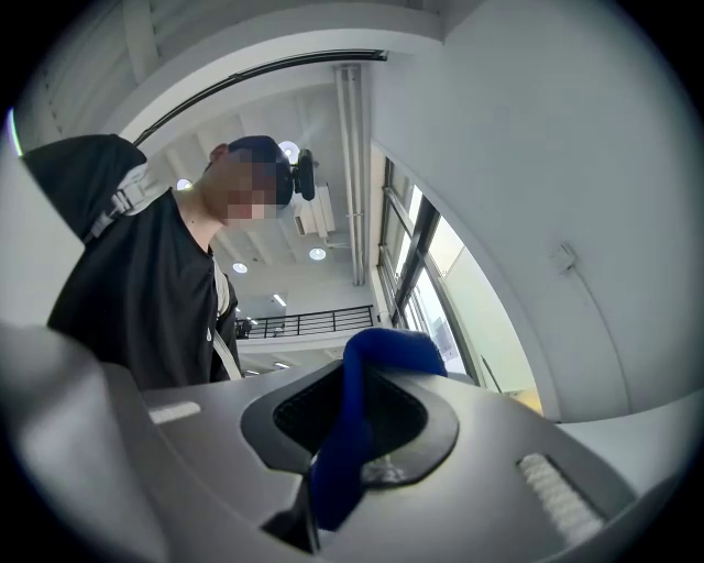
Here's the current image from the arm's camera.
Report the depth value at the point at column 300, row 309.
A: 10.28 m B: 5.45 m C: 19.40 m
B
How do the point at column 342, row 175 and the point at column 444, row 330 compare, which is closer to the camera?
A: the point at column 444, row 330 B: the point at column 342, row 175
A
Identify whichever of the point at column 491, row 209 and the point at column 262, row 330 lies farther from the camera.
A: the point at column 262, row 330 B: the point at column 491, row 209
A
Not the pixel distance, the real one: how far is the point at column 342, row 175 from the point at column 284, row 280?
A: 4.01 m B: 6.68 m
A
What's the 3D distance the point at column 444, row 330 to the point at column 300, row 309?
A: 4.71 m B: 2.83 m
A
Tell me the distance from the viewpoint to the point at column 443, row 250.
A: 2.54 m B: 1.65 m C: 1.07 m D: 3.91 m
B
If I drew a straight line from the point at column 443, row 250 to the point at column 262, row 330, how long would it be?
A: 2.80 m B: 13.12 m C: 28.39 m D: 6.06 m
D
